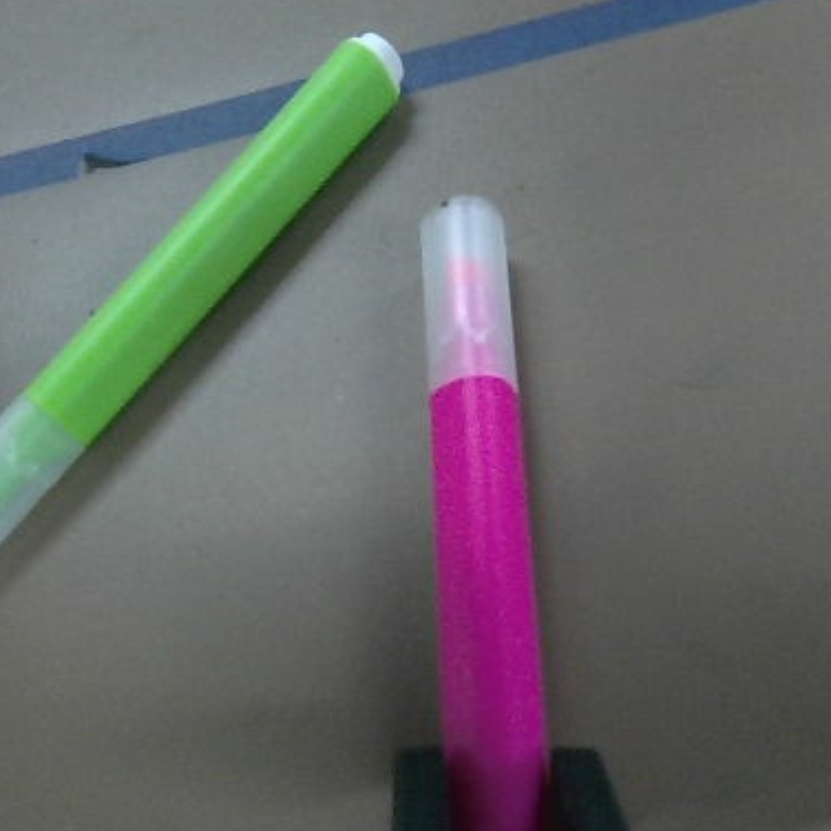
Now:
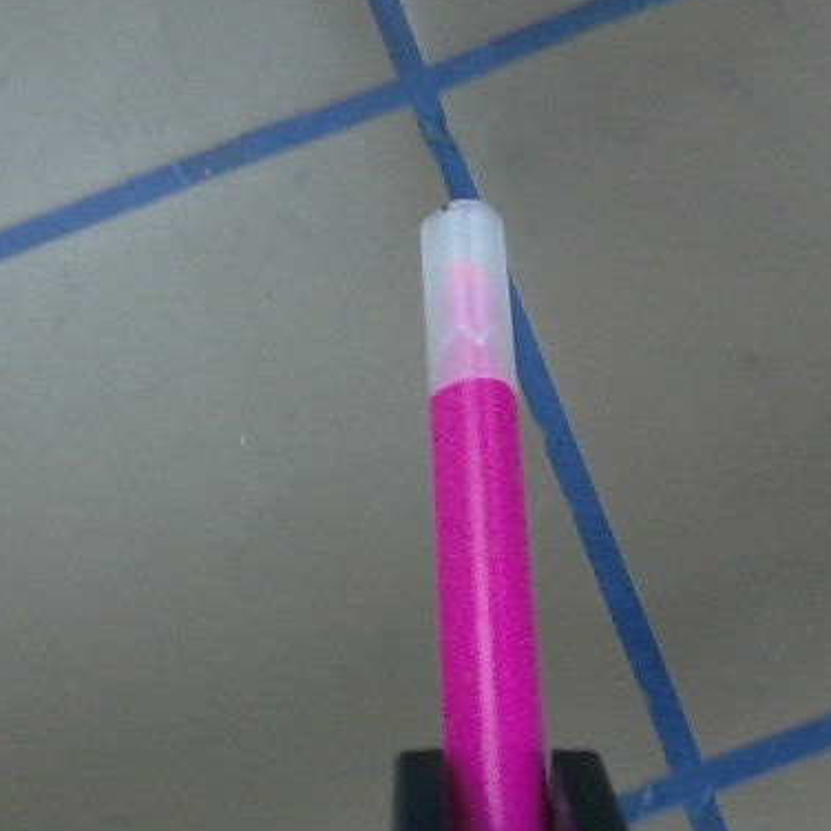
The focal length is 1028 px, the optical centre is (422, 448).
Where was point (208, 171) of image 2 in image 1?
out of view
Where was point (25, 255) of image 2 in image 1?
out of view
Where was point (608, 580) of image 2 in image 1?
out of view
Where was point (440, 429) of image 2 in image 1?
moved
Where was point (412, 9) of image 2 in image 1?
out of view
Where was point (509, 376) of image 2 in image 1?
moved
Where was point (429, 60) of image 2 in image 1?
out of view
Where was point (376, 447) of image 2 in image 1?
out of view
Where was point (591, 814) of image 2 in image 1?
on the gripper
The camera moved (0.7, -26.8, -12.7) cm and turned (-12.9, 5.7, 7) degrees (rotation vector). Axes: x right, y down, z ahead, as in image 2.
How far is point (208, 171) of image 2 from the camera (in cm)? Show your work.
In image 1: out of view, so can't triangulate
Depth: about 34.6 cm
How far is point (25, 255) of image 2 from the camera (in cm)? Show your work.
In image 1: out of view, so can't triangulate
Depth: about 34.7 cm
